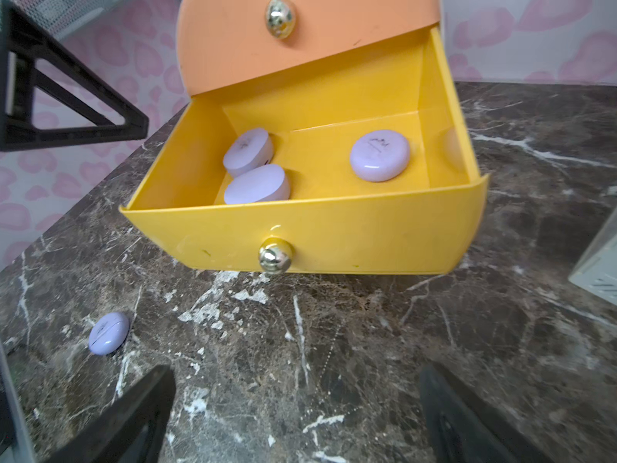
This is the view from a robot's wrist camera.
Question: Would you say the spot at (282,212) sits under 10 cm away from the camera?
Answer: no

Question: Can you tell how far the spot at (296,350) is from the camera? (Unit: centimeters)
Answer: 26.4 cm

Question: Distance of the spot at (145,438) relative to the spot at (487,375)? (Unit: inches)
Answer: 9.7 in

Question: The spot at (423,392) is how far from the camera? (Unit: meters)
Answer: 0.097 m

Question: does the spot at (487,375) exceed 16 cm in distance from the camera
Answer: yes

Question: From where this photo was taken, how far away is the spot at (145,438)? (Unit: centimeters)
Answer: 7.7 cm

